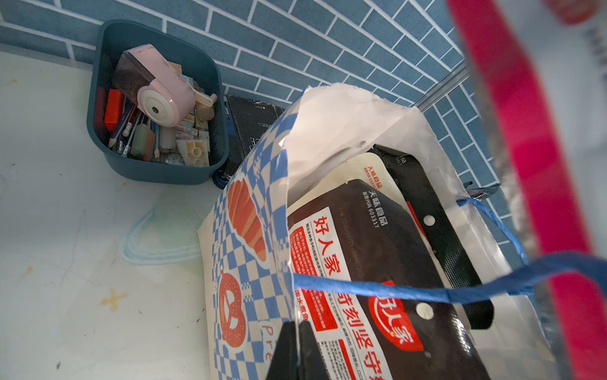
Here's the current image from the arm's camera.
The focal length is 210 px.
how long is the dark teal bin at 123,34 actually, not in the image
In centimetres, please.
23.8
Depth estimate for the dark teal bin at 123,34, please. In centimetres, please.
32.8
